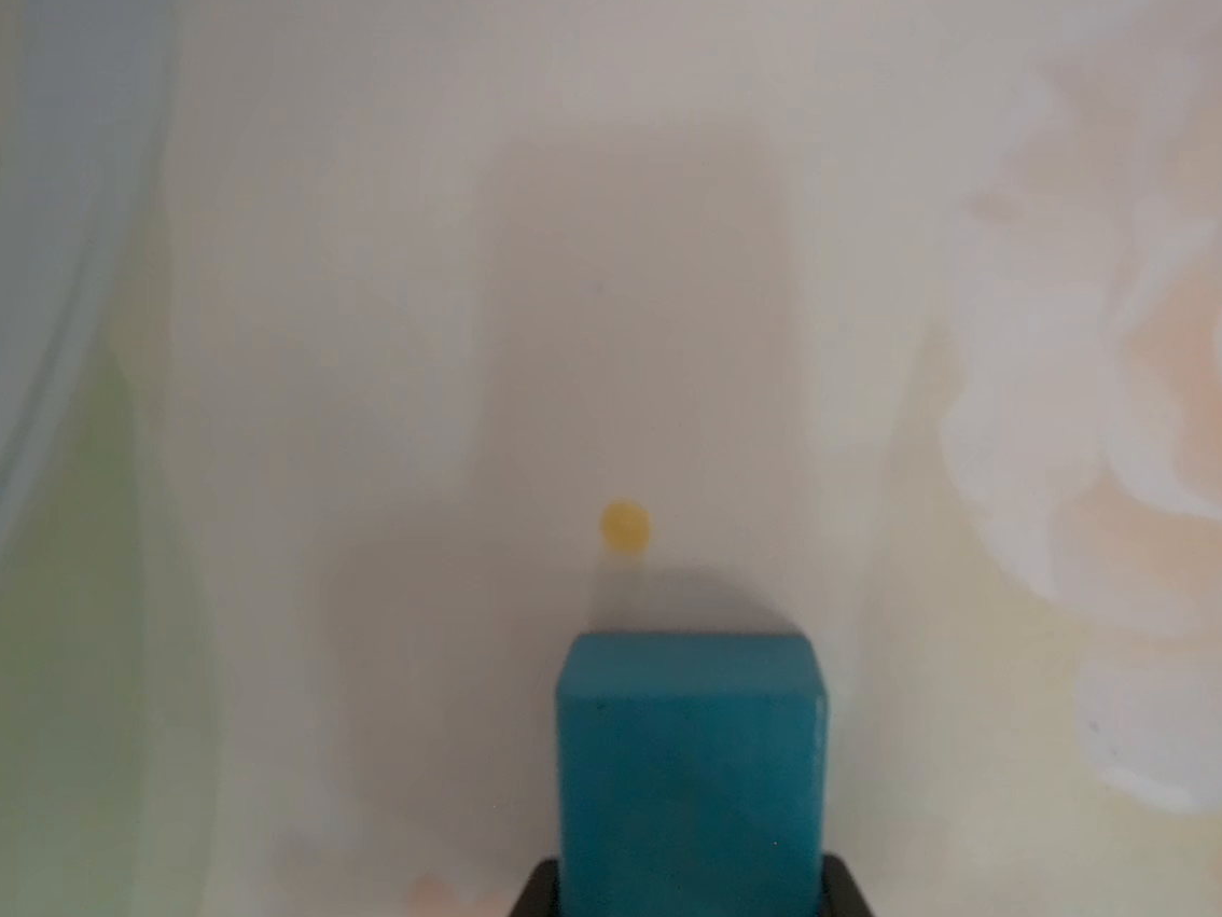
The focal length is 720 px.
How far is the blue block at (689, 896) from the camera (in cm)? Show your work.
True size ≈ 2.8 cm
Opposite edges: (561, 896), (818, 896)
Size in pixels = 818 − 561 = 257 px
Distance from the camera = focal length × true size ÷ size in pixels = 720 × 2.8 ÷ 257 = 7.8 cm
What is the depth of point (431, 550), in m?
0.089
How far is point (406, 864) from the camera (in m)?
0.100
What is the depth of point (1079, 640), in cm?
8.5
